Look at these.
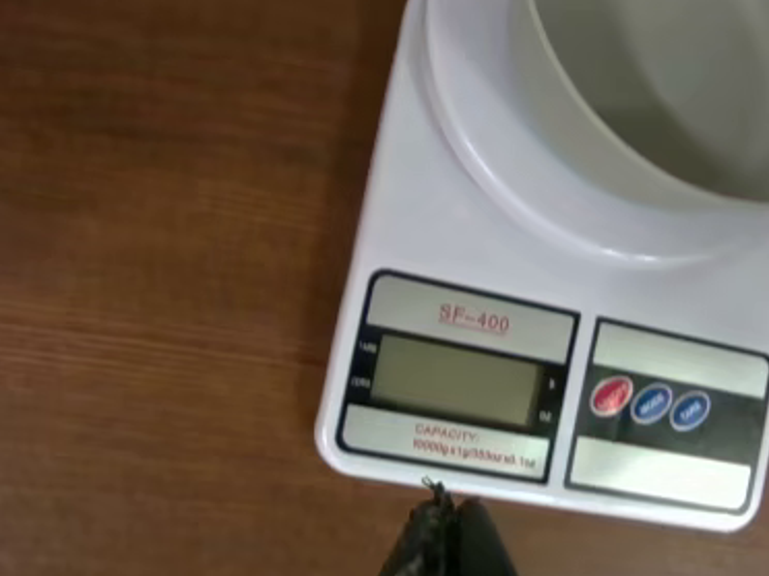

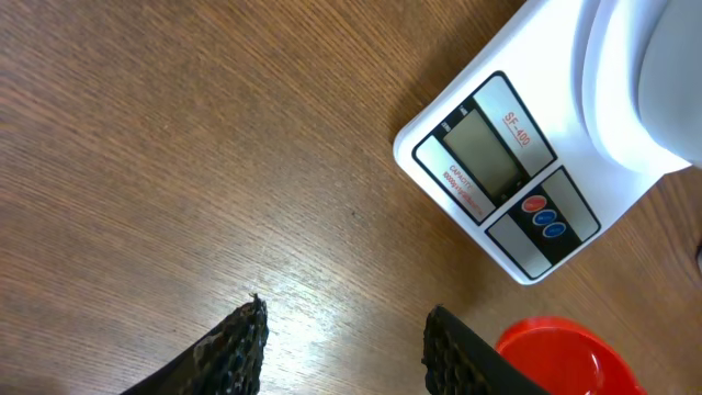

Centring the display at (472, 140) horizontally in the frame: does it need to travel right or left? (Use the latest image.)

left

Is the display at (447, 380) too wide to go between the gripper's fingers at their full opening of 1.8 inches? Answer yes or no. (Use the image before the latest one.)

no

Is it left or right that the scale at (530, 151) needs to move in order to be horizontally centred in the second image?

left

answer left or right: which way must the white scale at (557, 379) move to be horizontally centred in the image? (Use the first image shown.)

left

